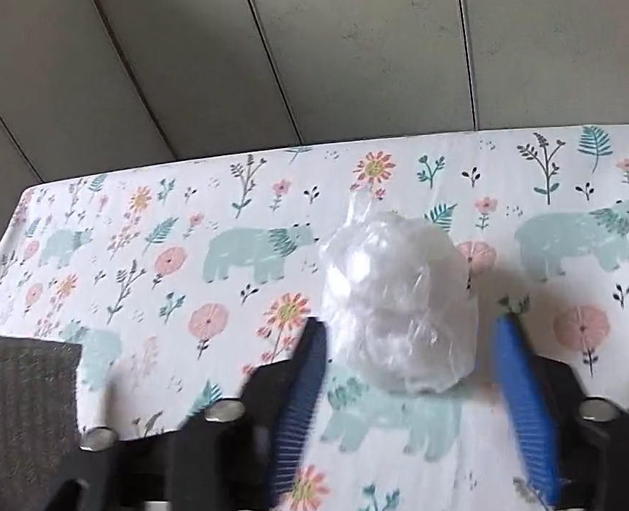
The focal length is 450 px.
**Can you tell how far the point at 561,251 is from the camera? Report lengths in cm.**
Somewhere near 17.4 cm.

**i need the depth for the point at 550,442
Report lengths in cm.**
The camera is 6.7 cm from the point at 550,442.

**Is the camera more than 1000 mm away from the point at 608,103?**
no

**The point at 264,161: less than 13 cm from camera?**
no

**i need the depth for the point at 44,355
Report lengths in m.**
Close to 0.196 m.

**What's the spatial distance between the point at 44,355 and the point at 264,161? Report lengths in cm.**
Close to 17.2 cm.

